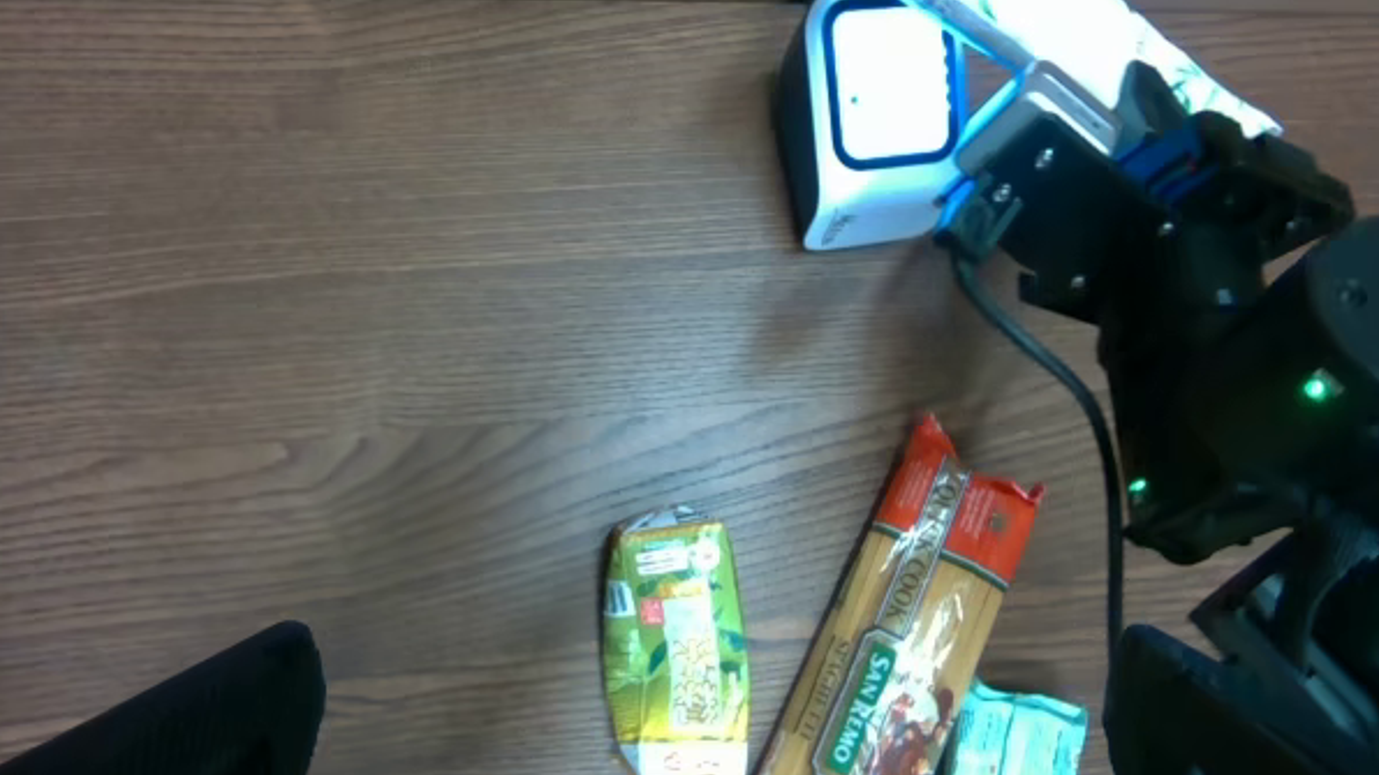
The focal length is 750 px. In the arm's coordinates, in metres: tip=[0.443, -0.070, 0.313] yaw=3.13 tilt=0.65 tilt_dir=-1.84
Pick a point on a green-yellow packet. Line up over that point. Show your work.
Green-yellow packet: pixel (672, 607)
Spot straight below the gripper: (592, 561)
Gap right in the picture ≈ 0.038 m
Gap up in the picture ≈ -0.021 m
Picture right, in the arm's axes = (cos(yaw), sin(yaw)) = (cos(3.13), sin(3.13)) = (-1.000, 0.012)
Picture up, in the arm's axes = (-sin(yaw), cos(yaw)) = (-0.012, -1.000)
Move = gap right × picture right + gap up × picture up = 0.038 × (-1.000, 0.012) + (-0.021) × (-0.012, -1.000) = (-0.038, 0.021) m
Goal = tip + move = (0.443, -0.070) + (-0.038, 0.021) = (0.405, -0.049) m
Length of the move = √((-0.038)² + 0.021²) = 0.043 m
Lined up before the move (within 0.02 m)? 0.043 ≥ 0.02, so no
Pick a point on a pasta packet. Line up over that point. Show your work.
Pasta packet: pixel (882, 683)
Spot straight below the gripper: (592, 561)
Gap right in the picture ≈ 0.147 m
Gap up in the picture ≈ -0.060 m
Picture right, in the arm's axes = (cos(yaw), sin(yaw)) = (cos(3.13), sin(3.13)) = (-1.000, 0.012)
Picture up, in the arm's axes = (-sin(yaw), cos(yaw)) = (-0.012, -1.000)
Move = gap right × picture right + gap up × picture up = 0.147 × (-1.000, 0.012) + (-0.060) × (-0.012, -1.000) = (-0.146, 0.062) m
Goal = tip + move = (0.443, -0.070) + (-0.146, 0.062) = (0.297, -0.008) m
Length of the move = √((-0.146)² + 0.062²) = 0.159 m
Lined up before the move (within 0.02 m)? 0.159 ≥ 0.02, so no
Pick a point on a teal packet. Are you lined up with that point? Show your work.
Teal packet: pixel (1016, 732)
Spot straight below the gripper: (592, 561)
Gap right in the picture ≈ 0.227 m
Gap up in the picture ≈ -0.089 m
Picture right, in the arm's axes = (cos(yaw), sin(yaw)) = (cos(3.13), sin(3.13)) = (-1.000, 0.012)
Picture up, in the arm's axes = (-sin(yaw), cos(yaw)) = (-0.012, -1.000)
Move = gap right × picture right + gap up × picture up = 0.227 × (-1.000, 0.012) + (-0.089) × (-0.012, -1.000) = (-0.226, 0.092) m
Goal = tip + move = (0.443, -0.070) + (-0.226, 0.092) = (0.217, 0.022) m
Length of the move = √((-0.226)² + 0.092²) = 0.244 m
Lined up (within 0.02 m)? 0.244 ≥ 0.02, so no
